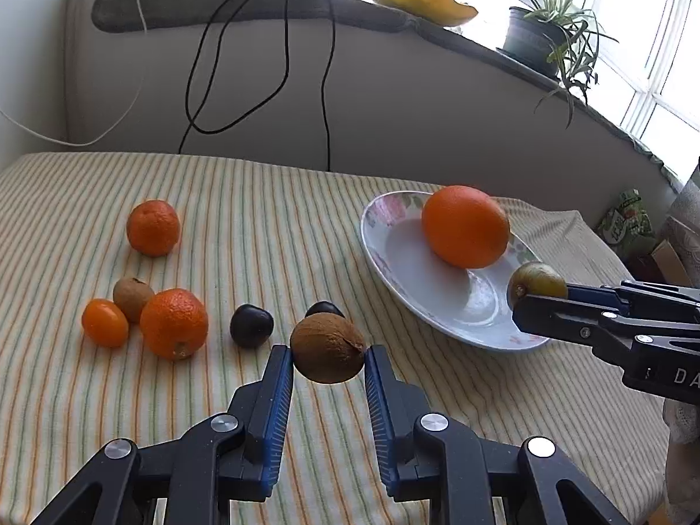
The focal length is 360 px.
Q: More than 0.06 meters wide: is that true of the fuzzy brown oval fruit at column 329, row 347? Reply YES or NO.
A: NO
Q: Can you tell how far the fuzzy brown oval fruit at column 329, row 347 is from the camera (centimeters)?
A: about 11.3 centimeters
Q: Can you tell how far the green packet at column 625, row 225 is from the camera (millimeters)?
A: about 664 millimeters
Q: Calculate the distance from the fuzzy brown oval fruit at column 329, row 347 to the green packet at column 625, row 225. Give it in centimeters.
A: about 94.2 centimeters
